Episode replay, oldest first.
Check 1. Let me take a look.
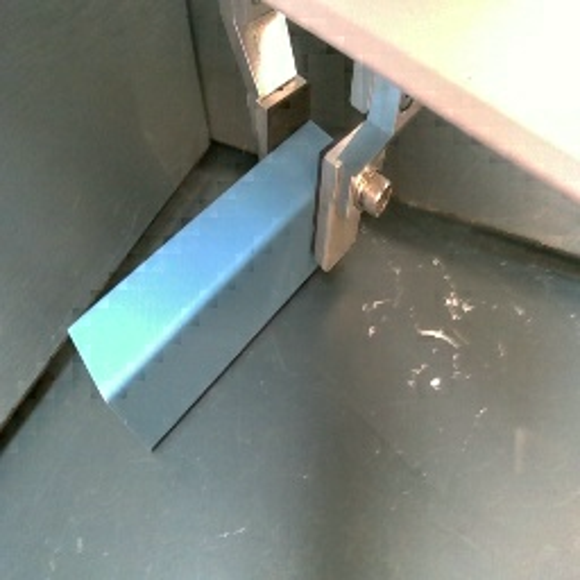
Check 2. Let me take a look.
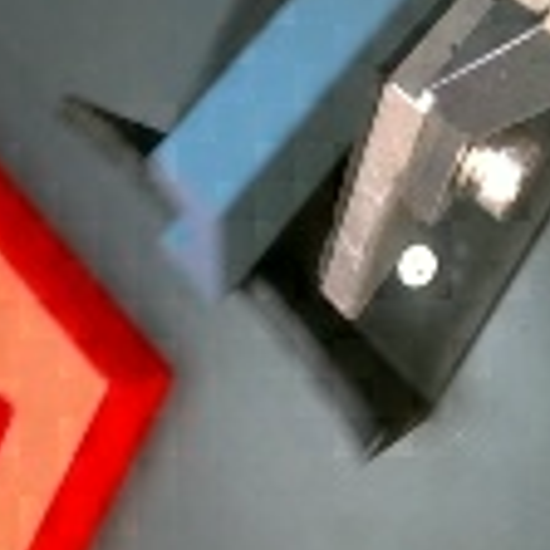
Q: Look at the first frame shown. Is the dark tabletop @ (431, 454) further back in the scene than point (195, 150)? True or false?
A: false
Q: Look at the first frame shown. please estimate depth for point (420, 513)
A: The camera is 10.8 cm from point (420, 513).
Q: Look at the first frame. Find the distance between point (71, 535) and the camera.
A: Estimated at 11.2 cm.
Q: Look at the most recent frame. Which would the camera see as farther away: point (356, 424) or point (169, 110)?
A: Looks like point (169, 110).
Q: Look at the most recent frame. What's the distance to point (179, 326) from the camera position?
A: Estimated at 29.8 cm.
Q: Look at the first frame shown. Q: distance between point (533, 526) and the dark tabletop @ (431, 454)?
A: Estimated: 3.1 cm.
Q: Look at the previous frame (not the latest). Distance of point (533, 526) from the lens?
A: I'd say 10.4 cm.
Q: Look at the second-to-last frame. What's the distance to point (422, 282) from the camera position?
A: Depth: 15.0 cm.
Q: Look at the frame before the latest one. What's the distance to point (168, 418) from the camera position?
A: 12.2 cm, roughly.
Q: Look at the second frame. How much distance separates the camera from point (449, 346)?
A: I'd estimate 25.7 cm.
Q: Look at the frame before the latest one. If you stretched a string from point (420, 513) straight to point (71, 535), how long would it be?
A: Looks like 11.0 cm.
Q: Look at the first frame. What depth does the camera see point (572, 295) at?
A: It's roughly 14.1 cm from the lens.
